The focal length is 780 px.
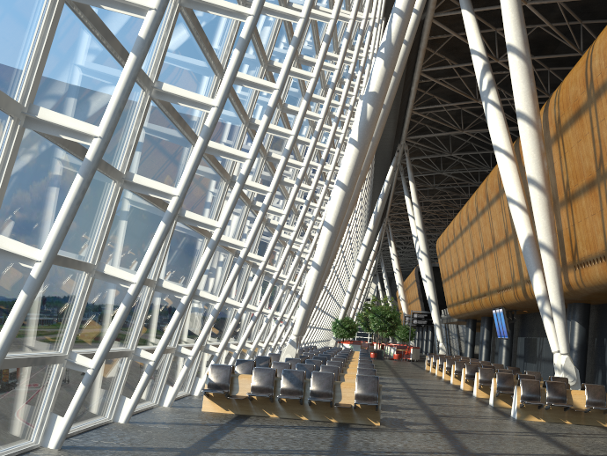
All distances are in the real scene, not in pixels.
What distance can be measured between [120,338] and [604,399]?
10.8 meters

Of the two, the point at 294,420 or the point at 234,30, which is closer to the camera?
the point at 234,30

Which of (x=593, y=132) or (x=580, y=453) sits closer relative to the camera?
(x=580, y=453)

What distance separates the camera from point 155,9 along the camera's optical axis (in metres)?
6.53

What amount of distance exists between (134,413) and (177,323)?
218cm

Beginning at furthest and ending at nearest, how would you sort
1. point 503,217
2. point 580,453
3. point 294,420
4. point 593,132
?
point 503,217, point 593,132, point 294,420, point 580,453

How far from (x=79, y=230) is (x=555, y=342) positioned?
16.9 m

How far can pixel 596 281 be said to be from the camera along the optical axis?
18863 millimetres

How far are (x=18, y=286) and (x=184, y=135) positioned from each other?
447 cm

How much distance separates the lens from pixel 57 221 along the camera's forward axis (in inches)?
250

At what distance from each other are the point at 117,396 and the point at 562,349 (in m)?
13.7

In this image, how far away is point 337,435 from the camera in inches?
467

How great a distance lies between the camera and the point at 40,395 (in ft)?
28.4

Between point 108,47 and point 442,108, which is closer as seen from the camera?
point 108,47

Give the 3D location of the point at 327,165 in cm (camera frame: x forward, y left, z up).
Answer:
(2835, -85, 220)

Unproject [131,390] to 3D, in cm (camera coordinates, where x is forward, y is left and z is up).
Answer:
(1242, 283, -265)

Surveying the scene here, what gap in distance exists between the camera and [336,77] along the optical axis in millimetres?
17521

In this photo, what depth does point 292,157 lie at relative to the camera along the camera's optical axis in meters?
21.5

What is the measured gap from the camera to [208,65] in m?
11.5

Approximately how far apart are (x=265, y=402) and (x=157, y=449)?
185 inches

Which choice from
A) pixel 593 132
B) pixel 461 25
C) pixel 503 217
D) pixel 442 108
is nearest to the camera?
pixel 593 132

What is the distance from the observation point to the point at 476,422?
606 inches

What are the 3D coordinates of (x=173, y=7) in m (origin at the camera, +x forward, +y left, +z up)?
(9.45, 1.53, 2.55)
